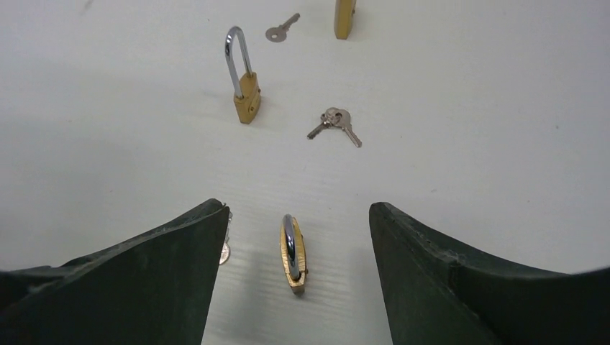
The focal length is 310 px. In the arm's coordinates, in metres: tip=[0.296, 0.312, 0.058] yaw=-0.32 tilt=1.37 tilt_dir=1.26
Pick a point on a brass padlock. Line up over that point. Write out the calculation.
Brass padlock: pixel (247, 97)
Spot straight below the gripper: (299, 235)
Gap right in the image ≈ -0.037 m
Gap up in the image ≈ 0.094 m
Image right, in the arm's axes = (cos(yaw), sin(yaw)) = (cos(-0.32), sin(-0.32)) = (0.949, -0.315)
Image up, in the arm's axes = (-sin(yaw), cos(yaw)) = (0.315, 0.949)
Move = gap right × image right + gap up × image up = -0.037 × (0.949, -0.315) + 0.094 × (0.315, 0.949) = (-0.006, 0.101) m
New position = tip + move = (0.296, 0.312) + (-0.006, 0.101) = (0.290, 0.413) m
Distance to move = √((-0.006)² + 0.101²) = 0.101 m
Lined up before the move (within 0.02 m)? 0.101 ≥ 0.02, so no
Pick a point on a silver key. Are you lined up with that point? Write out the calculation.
Silver key: pixel (329, 118)
Spot straight below the gripper: (299, 235)
Gap right in the image ≈ 0.021 m
Gap up in the image ≈ 0.090 m
Image right, in the arm's axes = (cos(yaw), sin(yaw)) = (cos(-0.32), sin(-0.32)) = (0.949, -0.315)
Image up, in the arm's axes = (-sin(yaw), cos(yaw)) = (0.315, 0.949)
Move = gap right × image right + gap up × image up = 0.021 × (0.949, -0.315) + 0.090 × (0.315, 0.949) = (0.048, 0.079) m
New position = tip + move = (0.296, 0.312) + (0.048, 0.079) = (0.344, 0.391) m
Distance to move = √(0.048² + 0.079²) = 0.092 m
Lined up (within 0.02 m)? 0.092 ≥ 0.02, so no
